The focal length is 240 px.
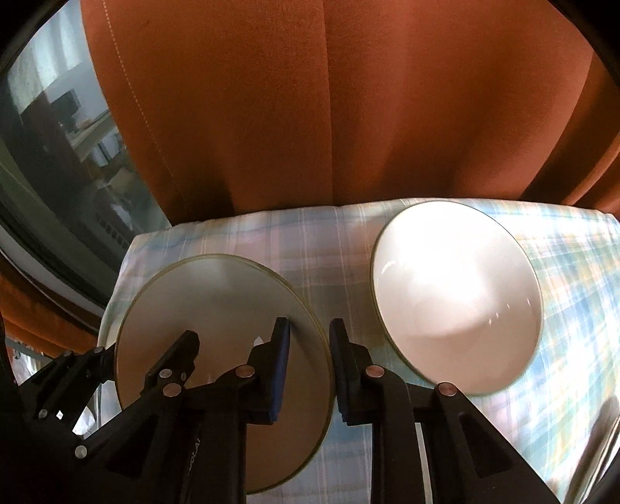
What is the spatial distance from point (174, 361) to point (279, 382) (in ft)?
0.194

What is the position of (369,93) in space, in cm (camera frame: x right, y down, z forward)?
(4.3, -11.9, 13.1)

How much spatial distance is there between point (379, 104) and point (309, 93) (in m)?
0.055

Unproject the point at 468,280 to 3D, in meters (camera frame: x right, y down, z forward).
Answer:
(0.119, 0.011, 0.148)

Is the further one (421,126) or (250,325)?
(421,126)

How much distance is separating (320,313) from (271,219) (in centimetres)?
9.9

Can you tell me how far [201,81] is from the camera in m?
0.115

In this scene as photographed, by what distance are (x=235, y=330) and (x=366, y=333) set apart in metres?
0.092

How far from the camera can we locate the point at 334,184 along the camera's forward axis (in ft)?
0.682

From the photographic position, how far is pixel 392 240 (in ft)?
0.421

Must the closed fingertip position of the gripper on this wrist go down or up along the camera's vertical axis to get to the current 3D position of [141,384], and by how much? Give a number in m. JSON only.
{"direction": "down", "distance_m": 0.031}

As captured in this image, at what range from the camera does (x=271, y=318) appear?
0.121 m

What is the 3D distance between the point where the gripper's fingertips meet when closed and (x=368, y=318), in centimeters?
6.0

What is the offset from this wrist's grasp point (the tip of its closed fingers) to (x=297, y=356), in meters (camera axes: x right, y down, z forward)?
(-0.006, 0.008, -0.018)

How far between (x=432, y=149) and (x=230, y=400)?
9.35 inches

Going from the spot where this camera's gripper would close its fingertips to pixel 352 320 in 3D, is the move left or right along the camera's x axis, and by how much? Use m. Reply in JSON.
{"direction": "right", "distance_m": 0.032}

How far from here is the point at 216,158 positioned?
181 mm

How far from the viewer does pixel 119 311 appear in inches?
7.04

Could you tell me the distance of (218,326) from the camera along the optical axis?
0.429 ft

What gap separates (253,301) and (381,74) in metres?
0.167

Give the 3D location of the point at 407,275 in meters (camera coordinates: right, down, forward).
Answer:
(0.064, 0.007, 0.145)

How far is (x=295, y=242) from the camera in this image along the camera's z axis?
20.5 centimetres

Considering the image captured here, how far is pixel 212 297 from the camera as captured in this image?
0.417 feet

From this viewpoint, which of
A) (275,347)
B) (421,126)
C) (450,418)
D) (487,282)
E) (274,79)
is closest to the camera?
(450,418)

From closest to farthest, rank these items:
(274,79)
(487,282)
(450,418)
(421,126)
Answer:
1. (450,418)
2. (274,79)
3. (487,282)
4. (421,126)

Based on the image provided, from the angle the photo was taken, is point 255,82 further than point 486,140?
No

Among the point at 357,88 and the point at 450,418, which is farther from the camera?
the point at 357,88
